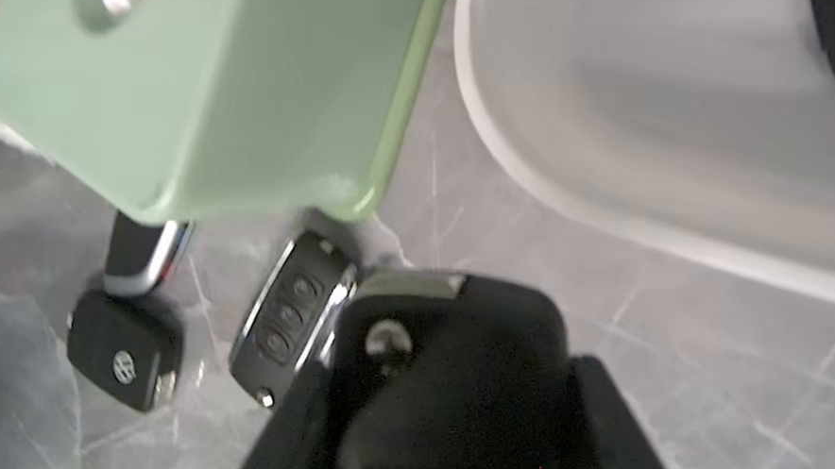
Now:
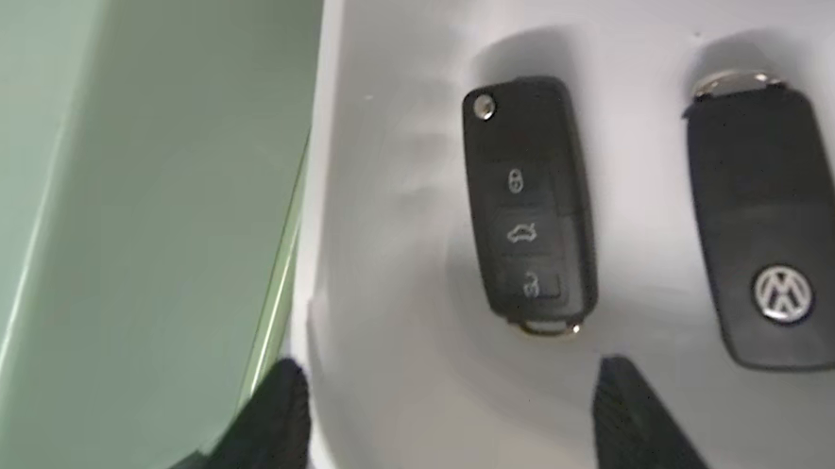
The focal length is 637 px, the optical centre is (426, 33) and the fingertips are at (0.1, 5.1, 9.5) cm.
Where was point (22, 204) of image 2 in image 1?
out of view
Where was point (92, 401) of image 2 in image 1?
[279, 92]
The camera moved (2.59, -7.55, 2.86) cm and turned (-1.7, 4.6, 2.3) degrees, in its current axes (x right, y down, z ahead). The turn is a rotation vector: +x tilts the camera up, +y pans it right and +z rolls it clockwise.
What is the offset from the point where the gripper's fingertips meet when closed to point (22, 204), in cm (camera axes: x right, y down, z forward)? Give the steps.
In image 1: out of view, so can't triangulate
Depth by eye: about 13.8 cm
Right of the camera: about -8.8 cm
Down from the camera: about 3.5 cm
Offset = (right, down, depth) - fingertips = (-8.8, 3.5, 13.8) - (0.1, 5.1, 9.5) = (-8.9, -1.6, 4.3) cm
Would the fingertips close on that exact spot? no
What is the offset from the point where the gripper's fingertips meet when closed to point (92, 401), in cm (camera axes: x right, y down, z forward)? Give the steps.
In image 1: (279, 92)
Lens distortion: small
Without the rotation = (279, 92) rotated by (1.7, -4.6, -2.3) degrees = (227, 81)
Parallax in y = 81 - 401 = -320 px
Pixels from centre = 81 - 33 = 48 px
Depth = (focal length * move down - pixels from centre * move ahead) / parallax = (637 * (-7.55) - 48 * 2.86) / (-320) = (-4809.35 - 137.28) / (-320) = -4946.63 / (-320) = 15.5 cm
Right of the camera: about -8.2 cm
Down from the camera: about 8.4 cm
Offset = (right, down, depth) - fingertips = (-8.2, 8.4, 15.5) - (0.1, 5.1, 9.5) = (-8.3, 3.3, 6.0) cm
Would the fingertips close on that exact spot? no
